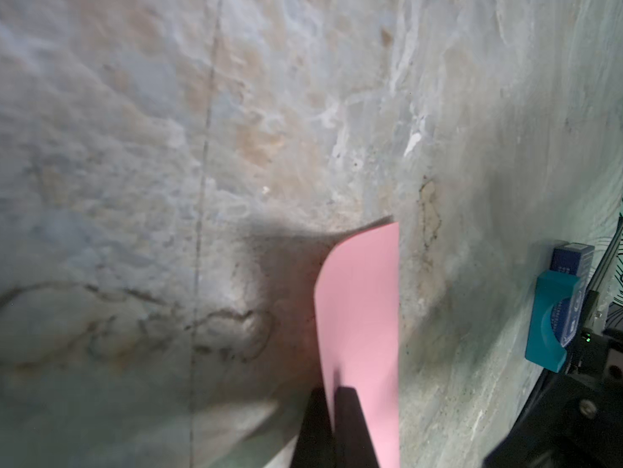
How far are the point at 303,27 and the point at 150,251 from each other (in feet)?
0.205

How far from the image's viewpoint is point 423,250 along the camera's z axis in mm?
121

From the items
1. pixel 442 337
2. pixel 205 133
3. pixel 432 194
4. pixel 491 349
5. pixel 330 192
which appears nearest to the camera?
pixel 205 133

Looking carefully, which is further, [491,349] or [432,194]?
[491,349]

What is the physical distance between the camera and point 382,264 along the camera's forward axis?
0.343ft

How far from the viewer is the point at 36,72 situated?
50 millimetres

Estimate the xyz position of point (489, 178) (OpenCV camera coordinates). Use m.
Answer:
(0.095, -0.028, 0.145)

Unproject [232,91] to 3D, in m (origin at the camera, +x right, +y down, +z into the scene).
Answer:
(-0.018, -0.030, 0.067)

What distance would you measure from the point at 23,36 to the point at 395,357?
0.134 meters

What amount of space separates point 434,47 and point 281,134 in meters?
0.072

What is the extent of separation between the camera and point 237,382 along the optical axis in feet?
0.261

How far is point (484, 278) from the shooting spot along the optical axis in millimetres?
163

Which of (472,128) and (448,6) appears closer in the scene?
(448,6)

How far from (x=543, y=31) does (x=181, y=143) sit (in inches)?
7.99

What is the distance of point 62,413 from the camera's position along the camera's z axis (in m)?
0.059

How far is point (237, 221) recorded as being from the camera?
0.237 feet

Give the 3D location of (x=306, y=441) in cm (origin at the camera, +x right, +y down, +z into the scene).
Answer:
(-0.1, 4.9, 7.0)

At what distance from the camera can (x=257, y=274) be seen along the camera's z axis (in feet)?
0.255

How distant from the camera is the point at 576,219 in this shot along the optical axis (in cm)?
27.2

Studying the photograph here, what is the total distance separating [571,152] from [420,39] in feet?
0.726

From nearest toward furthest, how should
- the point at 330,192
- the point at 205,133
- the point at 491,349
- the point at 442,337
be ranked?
the point at 205,133, the point at 330,192, the point at 442,337, the point at 491,349

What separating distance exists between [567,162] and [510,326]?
13.9 cm

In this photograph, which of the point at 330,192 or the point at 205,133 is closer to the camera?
the point at 205,133
